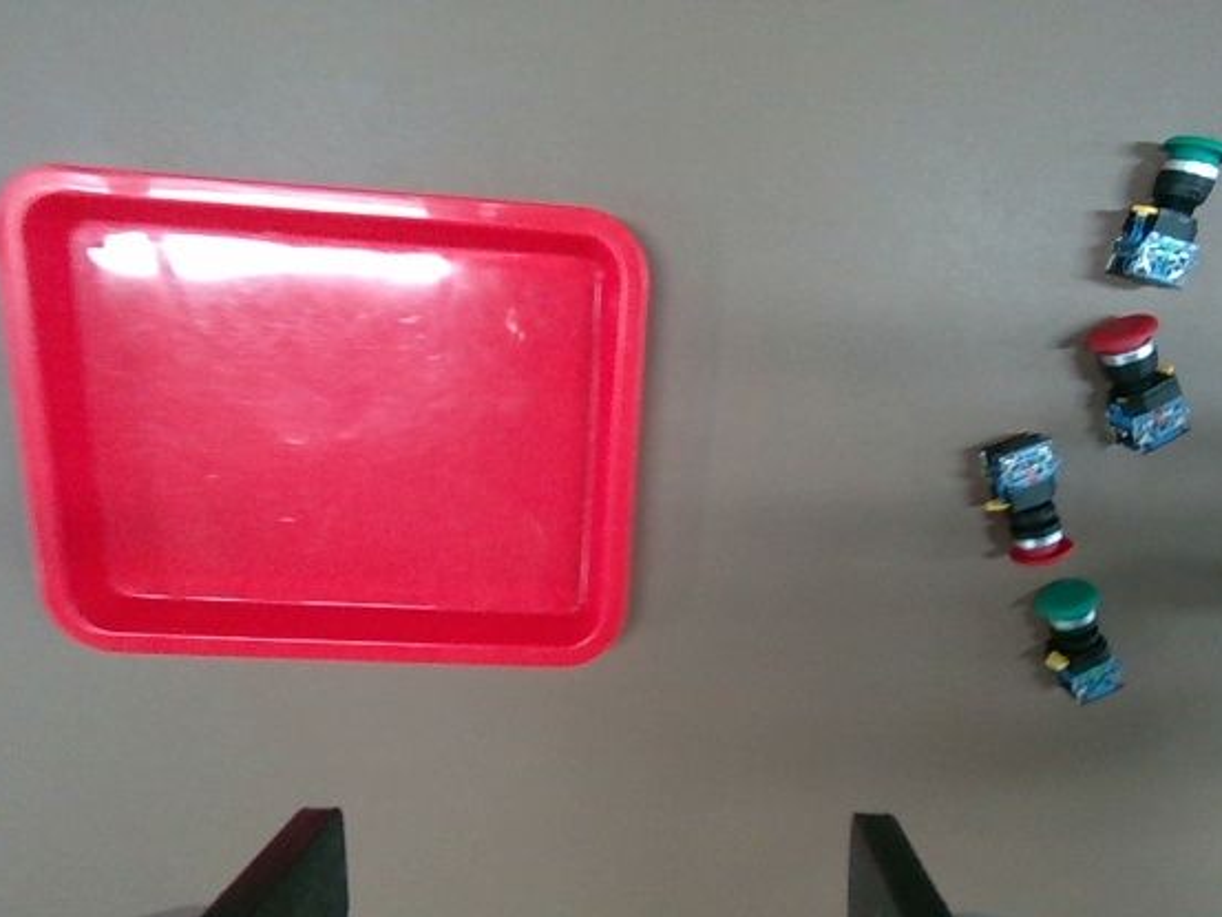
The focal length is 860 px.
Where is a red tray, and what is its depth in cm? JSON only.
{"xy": [328, 420], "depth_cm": 49.8}
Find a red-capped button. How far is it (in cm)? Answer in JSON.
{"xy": [1123, 332], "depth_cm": 50.4}
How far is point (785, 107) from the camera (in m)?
0.473
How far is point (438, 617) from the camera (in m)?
0.533
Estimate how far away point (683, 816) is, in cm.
60.0
